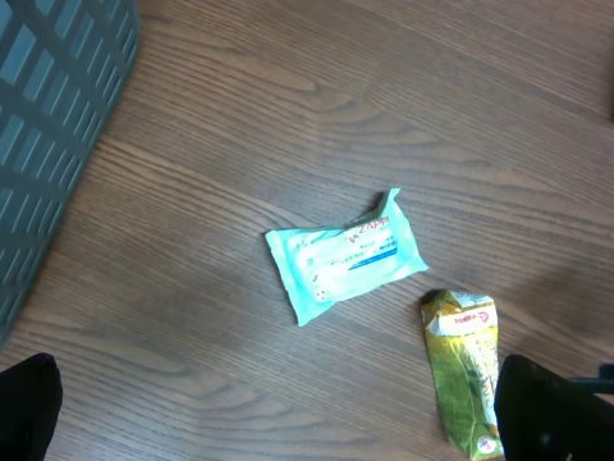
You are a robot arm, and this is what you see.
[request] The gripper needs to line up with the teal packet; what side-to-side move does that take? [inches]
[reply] Right: 2.2 in
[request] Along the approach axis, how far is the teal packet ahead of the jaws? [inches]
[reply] Roughly 9.2 in
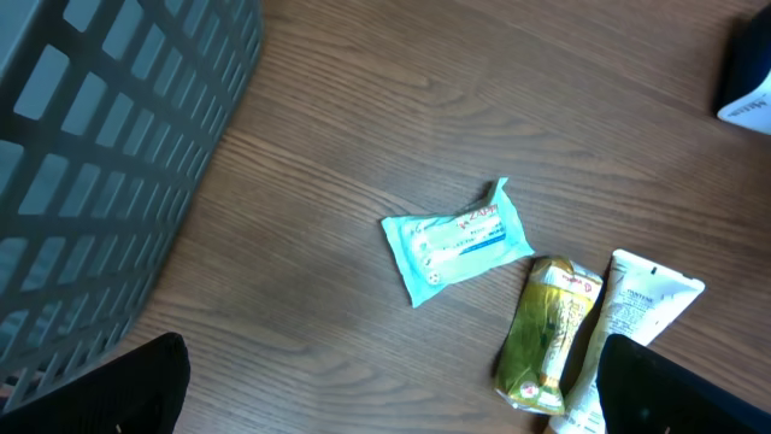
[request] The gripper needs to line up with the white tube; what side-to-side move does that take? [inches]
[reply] Right: 9.6 in
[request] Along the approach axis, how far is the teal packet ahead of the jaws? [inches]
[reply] Roughly 9.1 in
